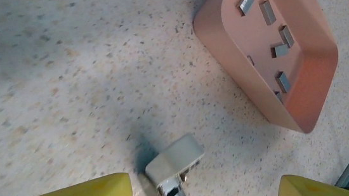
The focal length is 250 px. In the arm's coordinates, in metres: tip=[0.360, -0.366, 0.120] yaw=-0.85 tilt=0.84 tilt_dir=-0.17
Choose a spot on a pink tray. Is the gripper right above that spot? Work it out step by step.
Pink tray: pixel (217, 40)
Spot straight below the gripper: (106, 146)
Offset right in the picture ~ 0.078 m
Offset up in the picture ~ 0.083 m
Picture right, in the arm's axes = (cos(yaw), sin(yaw)) = (cos(-0.85), sin(-0.85)) = (0.660, -0.751)
Picture up, in the arm's axes = (-sin(yaw), cos(yaw)) = (0.751, 0.660)
Move = offset right * picture right + offset up * picture up = 0.078 * (0.660, -0.751) + 0.083 * (0.751, 0.660) = (0.114, -0.004) m
Target = tip + move = (0.360, -0.366) + (0.114, -0.004) = (0.474, -0.370) m
Distance to move = sqrt(0.114**2 + (-0.004)**2) = 0.114 m
Lined up (within 0.02 m)? 0.114 >= 0.02, so no
